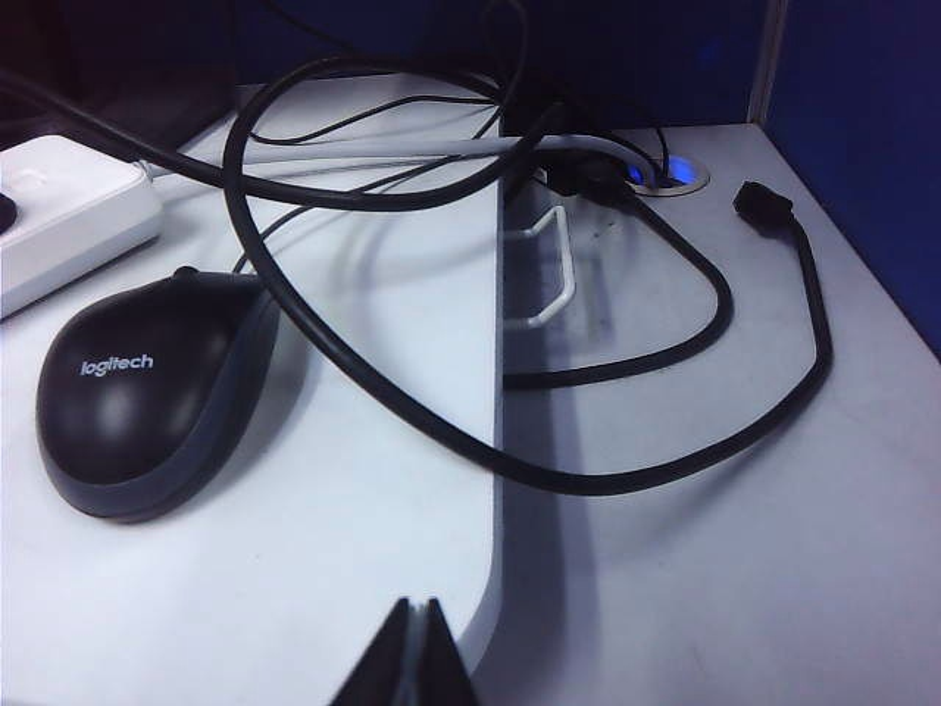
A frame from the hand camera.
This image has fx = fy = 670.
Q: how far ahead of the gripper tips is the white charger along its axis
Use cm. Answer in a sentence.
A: The remaining forward travel before the fingers are even with the white charger is 20.0 cm.
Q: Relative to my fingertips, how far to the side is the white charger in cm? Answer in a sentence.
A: The sideways correction needed to align the end effector with the white charger is 15.4 cm left.
